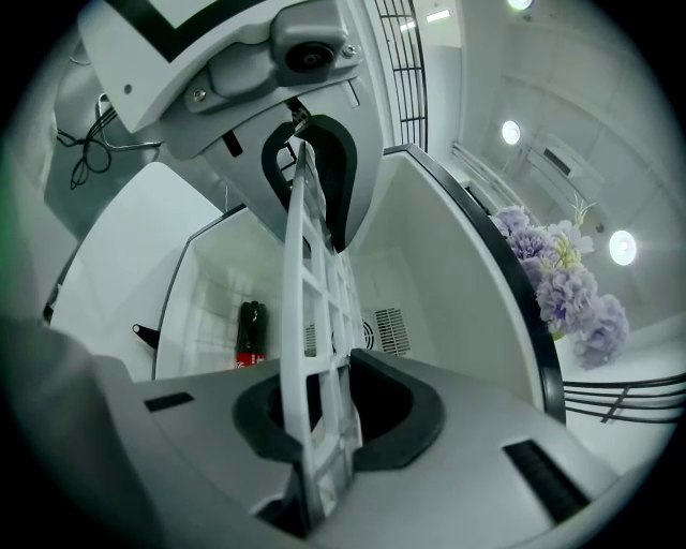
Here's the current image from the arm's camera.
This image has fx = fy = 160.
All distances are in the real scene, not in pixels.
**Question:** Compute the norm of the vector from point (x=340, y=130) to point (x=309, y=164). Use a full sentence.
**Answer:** The segment joining point (x=340, y=130) and point (x=309, y=164) has a length of 2.0 in.

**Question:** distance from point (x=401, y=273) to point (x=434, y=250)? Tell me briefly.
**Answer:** Straight-line distance, point (x=401, y=273) to point (x=434, y=250): 5.8 in.

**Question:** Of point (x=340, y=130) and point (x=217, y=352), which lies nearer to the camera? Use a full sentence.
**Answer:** Between point (x=340, y=130) and point (x=217, y=352), the one that comes first in depth is point (x=340, y=130).

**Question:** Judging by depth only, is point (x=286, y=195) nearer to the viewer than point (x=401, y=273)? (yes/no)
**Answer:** yes

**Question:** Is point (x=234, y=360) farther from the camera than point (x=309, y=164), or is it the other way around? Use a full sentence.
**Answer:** Out of point (x=234, y=360) and point (x=309, y=164), the one further from the camera is point (x=234, y=360).

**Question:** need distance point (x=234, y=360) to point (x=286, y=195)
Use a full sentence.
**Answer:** Going straight from point (x=234, y=360) to point (x=286, y=195) covers 13.8 in.

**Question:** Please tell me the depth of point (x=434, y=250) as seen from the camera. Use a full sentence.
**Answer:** The distance between the lens and point (x=434, y=250) is 6.9 in.

